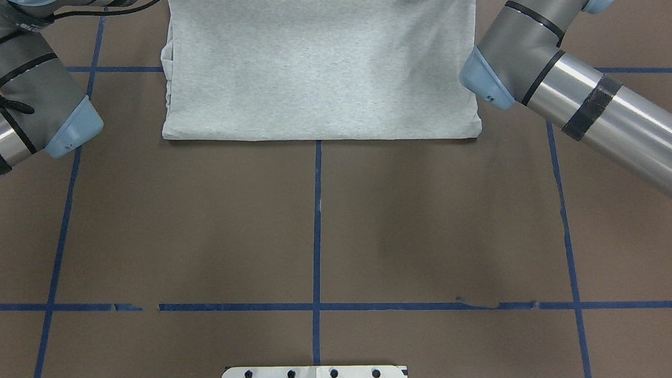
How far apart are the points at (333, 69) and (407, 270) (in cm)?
36.2
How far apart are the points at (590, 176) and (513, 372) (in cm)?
33.8
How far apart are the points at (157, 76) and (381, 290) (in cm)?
52.9
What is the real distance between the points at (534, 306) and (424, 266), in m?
0.17
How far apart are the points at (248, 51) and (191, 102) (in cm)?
13.6
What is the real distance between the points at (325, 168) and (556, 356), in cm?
44.4
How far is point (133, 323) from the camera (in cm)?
74.4
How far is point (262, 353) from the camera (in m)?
0.73
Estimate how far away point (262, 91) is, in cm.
87.1
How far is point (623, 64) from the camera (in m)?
0.91
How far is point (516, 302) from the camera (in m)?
0.76
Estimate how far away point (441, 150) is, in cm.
85.1
